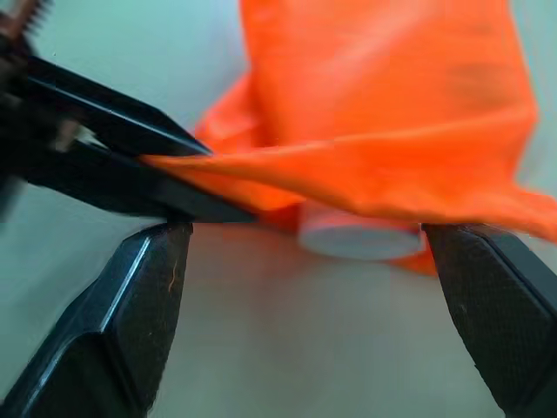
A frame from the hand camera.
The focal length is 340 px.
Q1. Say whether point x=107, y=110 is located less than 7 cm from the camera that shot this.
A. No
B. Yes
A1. A

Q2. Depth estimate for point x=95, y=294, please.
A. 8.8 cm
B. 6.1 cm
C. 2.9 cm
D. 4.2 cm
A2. B

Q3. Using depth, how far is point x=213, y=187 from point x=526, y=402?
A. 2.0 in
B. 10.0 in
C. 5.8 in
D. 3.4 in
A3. D

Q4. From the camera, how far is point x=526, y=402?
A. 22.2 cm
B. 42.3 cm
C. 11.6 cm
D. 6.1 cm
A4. D

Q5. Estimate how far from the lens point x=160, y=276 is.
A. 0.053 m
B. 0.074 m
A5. B

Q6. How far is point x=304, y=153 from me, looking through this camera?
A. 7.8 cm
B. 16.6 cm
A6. A

